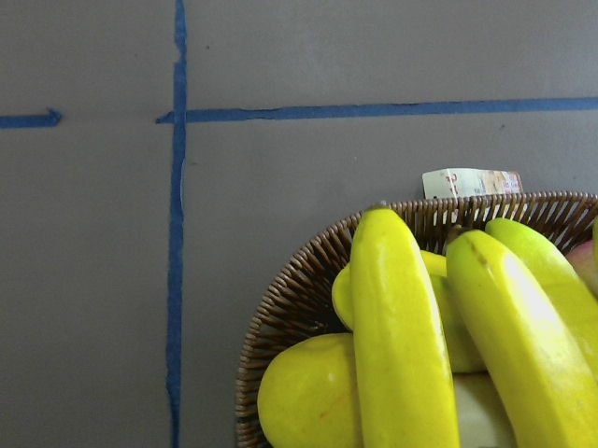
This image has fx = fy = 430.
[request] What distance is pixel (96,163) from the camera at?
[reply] 31.4 cm
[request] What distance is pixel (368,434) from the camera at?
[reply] 17.9 cm
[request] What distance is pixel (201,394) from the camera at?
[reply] 28.3 cm
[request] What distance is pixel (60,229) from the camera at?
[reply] 30.4 cm
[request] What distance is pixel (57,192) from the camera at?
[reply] 30.9 cm
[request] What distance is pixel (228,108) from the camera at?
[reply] 32.5 cm
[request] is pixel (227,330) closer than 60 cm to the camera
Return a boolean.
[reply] true
